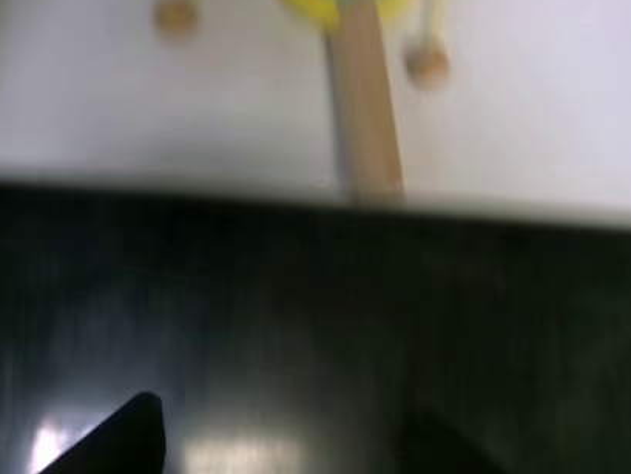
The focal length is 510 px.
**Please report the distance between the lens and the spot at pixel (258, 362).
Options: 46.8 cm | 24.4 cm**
24.4 cm

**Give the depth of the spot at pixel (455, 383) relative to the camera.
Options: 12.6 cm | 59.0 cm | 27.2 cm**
27.2 cm

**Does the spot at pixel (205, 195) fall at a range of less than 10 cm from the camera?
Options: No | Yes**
No

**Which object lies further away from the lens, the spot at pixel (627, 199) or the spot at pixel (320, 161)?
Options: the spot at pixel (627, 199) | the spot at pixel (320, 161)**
the spot at pixel (627, 199)

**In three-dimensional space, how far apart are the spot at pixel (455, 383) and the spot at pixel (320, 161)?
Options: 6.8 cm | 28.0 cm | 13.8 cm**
13.8 cm

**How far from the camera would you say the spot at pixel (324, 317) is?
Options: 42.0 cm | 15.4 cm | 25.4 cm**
25.4 cm

